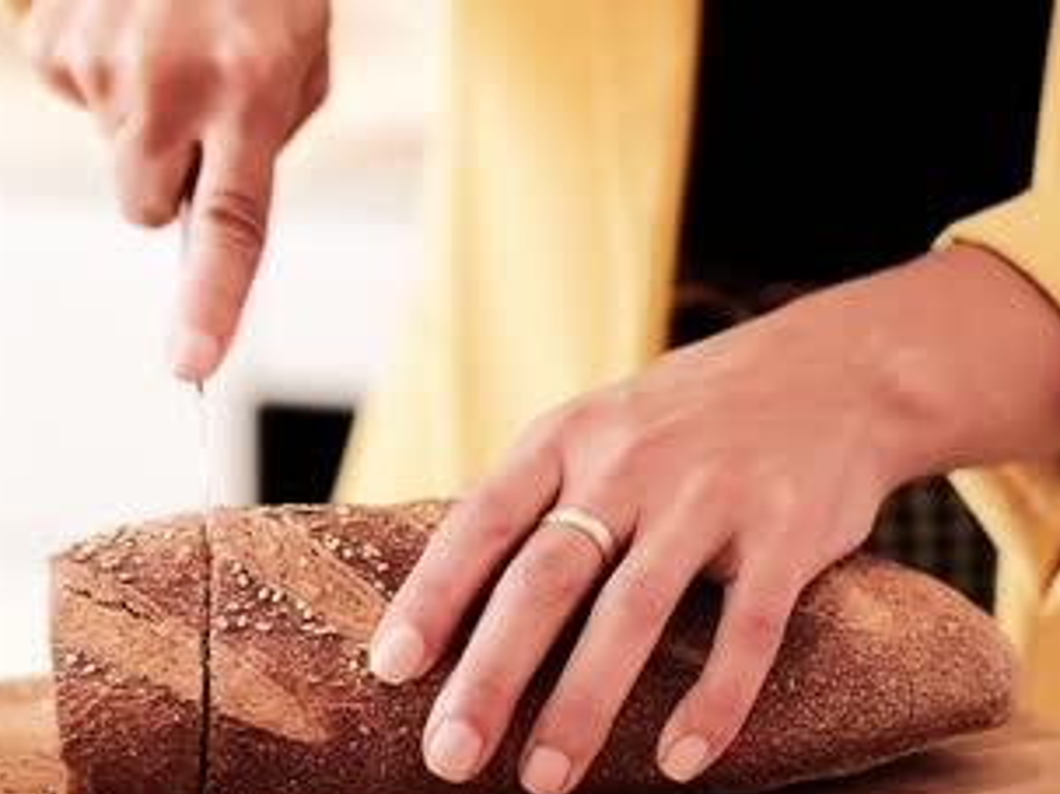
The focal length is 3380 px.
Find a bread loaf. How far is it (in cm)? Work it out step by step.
Location: (369, 729)
Edges: (61, 673), (1012, 687)
Span in pixels = sqrt((1012 - 61)**2 + (687 - 673)**2) = 951 px
Actual span ~ 24.5 cm
Distance from the camera = focal length * actual span / span in pixels = 3380 * 24.5 / 951 = 87.1 cm
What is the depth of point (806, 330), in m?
0.917
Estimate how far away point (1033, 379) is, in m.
0.934
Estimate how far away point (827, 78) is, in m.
1.110
